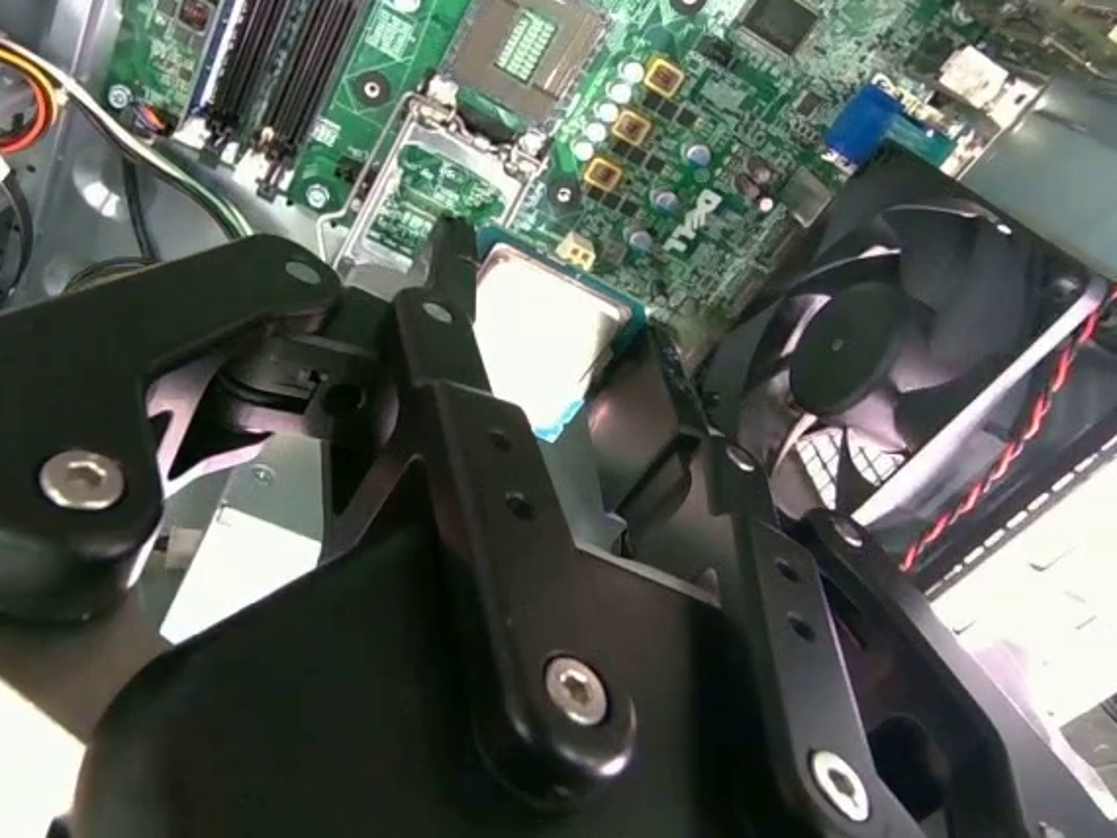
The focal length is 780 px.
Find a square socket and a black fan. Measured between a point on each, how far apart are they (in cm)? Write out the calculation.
Square socket: at (539, 38), depth ≈ 24.9 cm
Black fan: at (882, 351), depth ≈ 18.3 cm
Gap across the image ≈ 12.8 cm
Depth gap = 24.9 − 18.3 = 6.6 cm
Distance = √(gap across the image² + depth gap²) = √(12.8² + 6.6²) = 14.4 cm
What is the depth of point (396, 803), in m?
0.056
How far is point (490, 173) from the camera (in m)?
0.271
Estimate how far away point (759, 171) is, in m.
0.270
